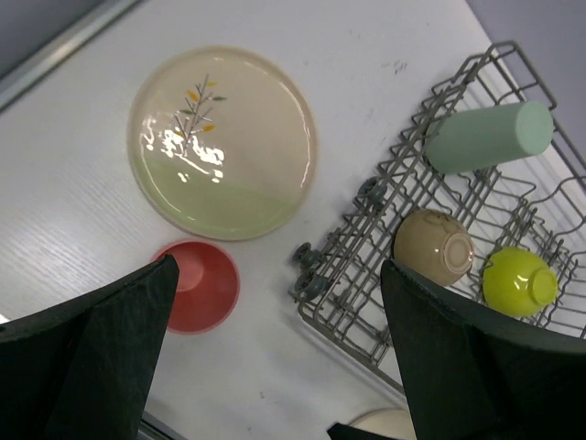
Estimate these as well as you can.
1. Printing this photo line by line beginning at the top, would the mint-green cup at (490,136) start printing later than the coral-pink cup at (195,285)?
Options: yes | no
no
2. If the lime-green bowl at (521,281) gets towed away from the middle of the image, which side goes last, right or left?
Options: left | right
left
